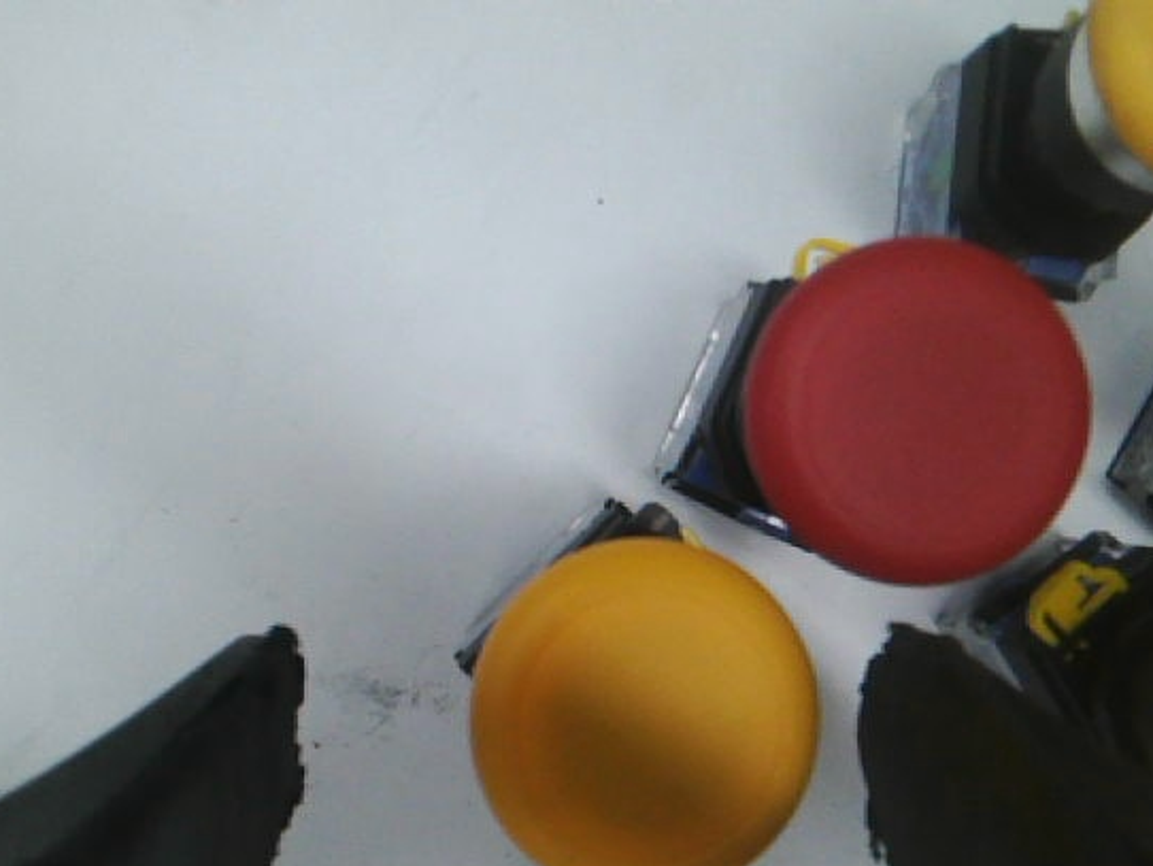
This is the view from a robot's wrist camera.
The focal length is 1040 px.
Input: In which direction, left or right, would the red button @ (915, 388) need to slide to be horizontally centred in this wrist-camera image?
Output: left
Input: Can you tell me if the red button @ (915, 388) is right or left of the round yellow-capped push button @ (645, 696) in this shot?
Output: right
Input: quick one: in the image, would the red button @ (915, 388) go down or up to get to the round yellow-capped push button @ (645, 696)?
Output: down
